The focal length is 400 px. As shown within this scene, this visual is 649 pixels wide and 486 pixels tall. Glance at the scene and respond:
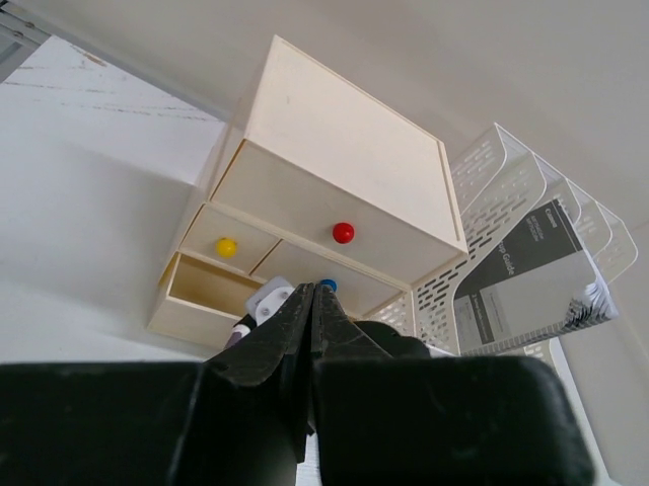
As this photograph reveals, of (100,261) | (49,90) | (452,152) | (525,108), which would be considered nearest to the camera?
(100,261)

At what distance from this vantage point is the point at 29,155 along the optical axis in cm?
43.5

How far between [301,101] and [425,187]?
14.4 cm

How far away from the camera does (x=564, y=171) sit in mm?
736

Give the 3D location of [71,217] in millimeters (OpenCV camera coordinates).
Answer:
(-277, -34, 425)

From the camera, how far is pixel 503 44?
1.852 feet

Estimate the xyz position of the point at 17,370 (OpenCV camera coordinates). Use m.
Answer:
(-0.026, 0.010, 0.034)

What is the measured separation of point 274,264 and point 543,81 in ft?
1.694

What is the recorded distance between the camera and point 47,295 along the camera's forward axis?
0.374 metres

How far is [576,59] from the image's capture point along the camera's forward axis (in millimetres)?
577

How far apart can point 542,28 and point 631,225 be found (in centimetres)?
52.2

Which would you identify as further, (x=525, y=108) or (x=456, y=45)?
(x=525, y=108)

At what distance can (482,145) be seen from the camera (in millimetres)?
537

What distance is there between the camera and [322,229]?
0.351 m

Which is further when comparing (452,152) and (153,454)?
(452,152)

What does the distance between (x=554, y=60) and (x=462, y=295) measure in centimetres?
37.5

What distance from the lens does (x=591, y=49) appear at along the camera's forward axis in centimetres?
56.5
